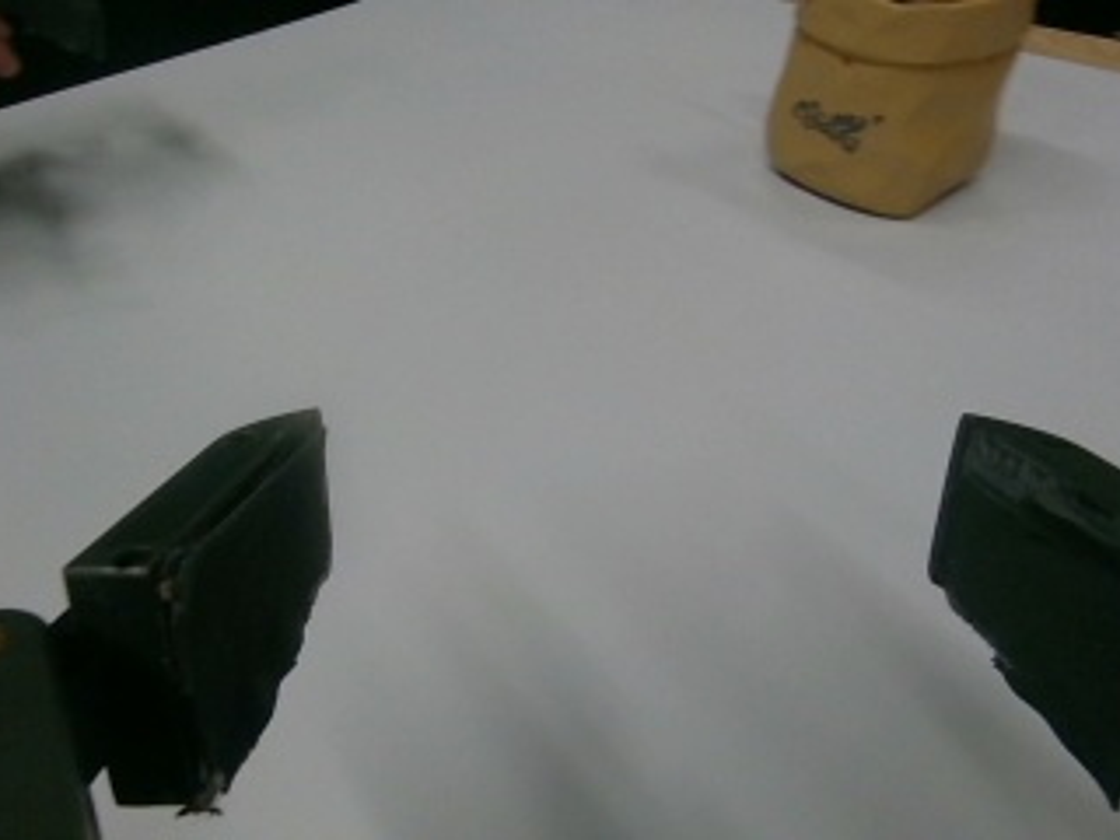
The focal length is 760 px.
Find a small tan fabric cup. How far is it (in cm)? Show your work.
Pixel: (897, 64)
Opposite edges: (787, 61), (993, 118)
Span in the image = √((993 - 787)² + (118 - 61)²) = 214 px
True span ≈ 7.6 cm
Depth = focal length · true span / span in the image = 760 · 7.6 / 214 = 27.0 cm
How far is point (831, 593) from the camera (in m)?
0.182
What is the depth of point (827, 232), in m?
0.288
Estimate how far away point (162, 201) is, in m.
0.369
